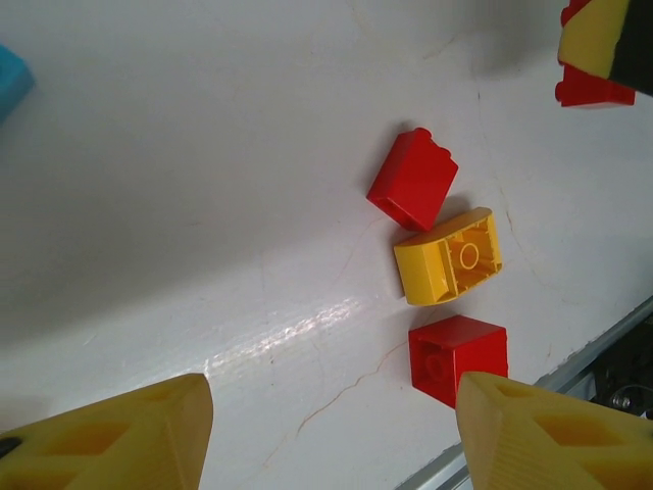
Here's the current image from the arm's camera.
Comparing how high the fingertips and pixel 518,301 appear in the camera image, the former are lower.
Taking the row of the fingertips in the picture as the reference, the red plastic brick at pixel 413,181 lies above it.
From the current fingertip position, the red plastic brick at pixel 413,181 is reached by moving 38 millimetres right, 18 millimetres up and 112 millimetres forward.
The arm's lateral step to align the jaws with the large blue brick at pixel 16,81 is 89 millimetres left.
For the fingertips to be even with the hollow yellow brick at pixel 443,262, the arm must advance 102 millimetres.
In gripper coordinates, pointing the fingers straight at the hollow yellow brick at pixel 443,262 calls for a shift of 54 millimetres right and 20 millimetres down.
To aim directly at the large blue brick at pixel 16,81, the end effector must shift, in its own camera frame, up.
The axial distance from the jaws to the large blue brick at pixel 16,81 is 51 millimetres.
